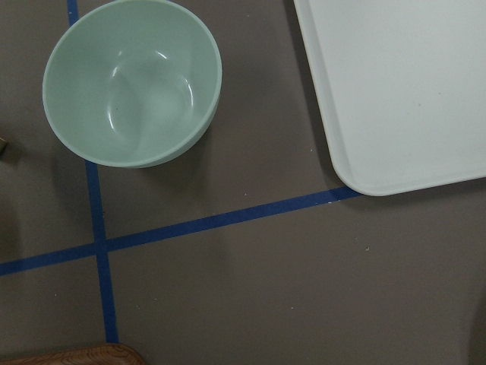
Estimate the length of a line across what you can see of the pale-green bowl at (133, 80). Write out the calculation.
Actual size ≈ 13.5 cm
Edge pixels: (42, 84), (222, 84)
Size in the image = 222 - 42 = 180 px
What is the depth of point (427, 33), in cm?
30.0
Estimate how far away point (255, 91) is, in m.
0.31
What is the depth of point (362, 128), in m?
0.29
